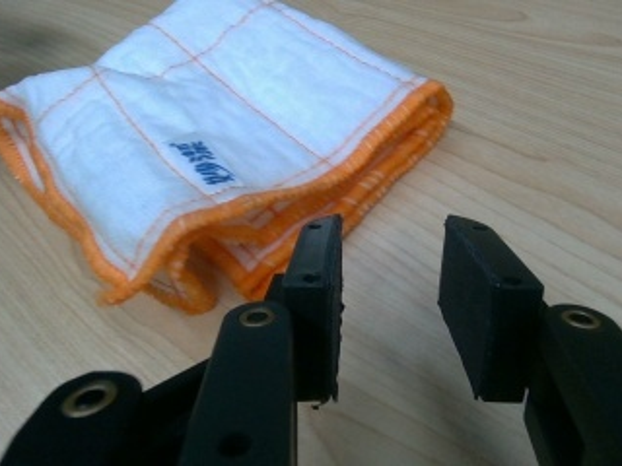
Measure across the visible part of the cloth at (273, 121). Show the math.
Actual span ~ 13.6 cm
Endpoints: (61, 227), (394, 62)
Span in pixels = sqrt((394 - 61)**2 + (227 - 62)**2) = 372 px
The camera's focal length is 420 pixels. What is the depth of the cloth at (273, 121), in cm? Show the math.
Distance = focal length * actual span / span in pixels = 420 * 13.6 / 372 = 15.4 cm
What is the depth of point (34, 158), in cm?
15.9
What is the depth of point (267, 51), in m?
0.180
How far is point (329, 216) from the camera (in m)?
0.098
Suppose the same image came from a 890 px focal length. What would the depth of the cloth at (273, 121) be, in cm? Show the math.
Distance = focal length * actual span / span in pixels = 890 * 13.6 / 372 = 32.5 cm
